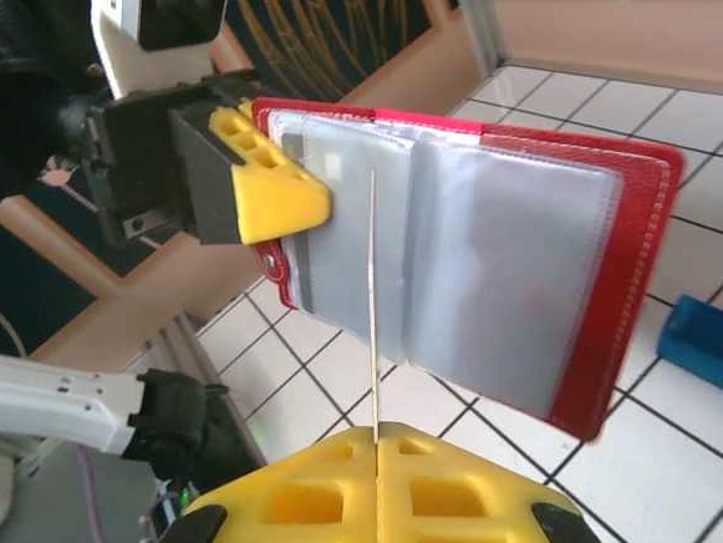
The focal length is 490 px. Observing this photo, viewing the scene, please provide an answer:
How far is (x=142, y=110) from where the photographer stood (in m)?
0.201

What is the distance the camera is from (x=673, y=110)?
0.620 m

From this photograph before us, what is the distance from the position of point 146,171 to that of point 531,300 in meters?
0.168

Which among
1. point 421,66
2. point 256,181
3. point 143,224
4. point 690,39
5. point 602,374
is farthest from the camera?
point 421,66

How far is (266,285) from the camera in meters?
0.761

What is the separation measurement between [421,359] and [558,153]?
96mm

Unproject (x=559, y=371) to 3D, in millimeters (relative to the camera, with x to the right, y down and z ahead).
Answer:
(66, 34, 164)

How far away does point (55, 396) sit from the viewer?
16.82 inches

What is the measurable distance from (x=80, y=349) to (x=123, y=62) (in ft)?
2.190

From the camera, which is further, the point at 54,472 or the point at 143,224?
the point at 54,472

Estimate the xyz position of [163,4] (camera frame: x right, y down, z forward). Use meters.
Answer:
(-0.076, -0.103, 0.189)

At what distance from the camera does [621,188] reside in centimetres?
13.4

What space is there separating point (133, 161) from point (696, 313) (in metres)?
0.432

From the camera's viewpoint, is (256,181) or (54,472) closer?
(256,181)

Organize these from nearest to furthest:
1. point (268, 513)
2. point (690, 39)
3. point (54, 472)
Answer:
point (268, 513) < point (690, 39) < point (54, 472)

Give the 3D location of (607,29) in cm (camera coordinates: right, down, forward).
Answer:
(36.1, -35.4, 71.1)

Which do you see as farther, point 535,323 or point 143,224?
point 143,224

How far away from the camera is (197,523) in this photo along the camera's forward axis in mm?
60

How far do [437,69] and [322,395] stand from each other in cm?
62.4

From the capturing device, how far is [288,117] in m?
0.194

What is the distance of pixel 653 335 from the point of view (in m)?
0.451

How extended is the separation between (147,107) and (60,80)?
0.073 metres

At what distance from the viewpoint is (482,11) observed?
0.860 m
